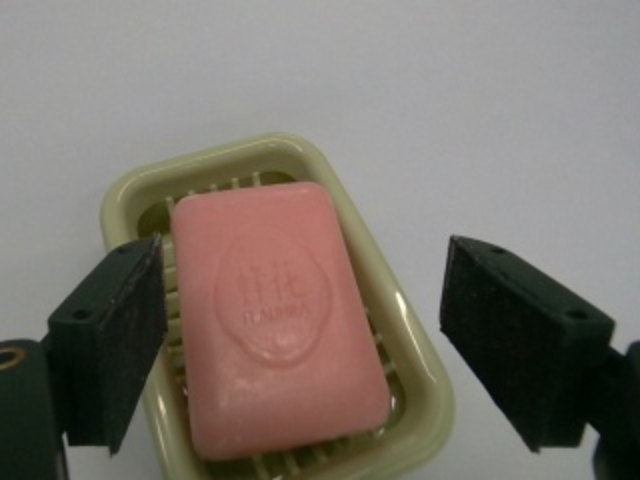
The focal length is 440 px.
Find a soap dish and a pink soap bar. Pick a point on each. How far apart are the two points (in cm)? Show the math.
Soap dish: pixel (271, 159), depth ~ 16.8 cm
Pink soap bar: pixel (289, 391), depth ~ 10.7 cm
Gap in the image plane ~ 6.9 cm
Depth gap = 16.8 - 10.7 = 6.1 cm
Total distance = sqrt(gap in the image plane**2 + depth gap**2) = sqrt(6.9**2 + 6.1**2) = 9.2 cm
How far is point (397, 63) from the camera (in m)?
0.237
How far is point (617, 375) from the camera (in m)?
0.065
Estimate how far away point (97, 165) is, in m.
0.199
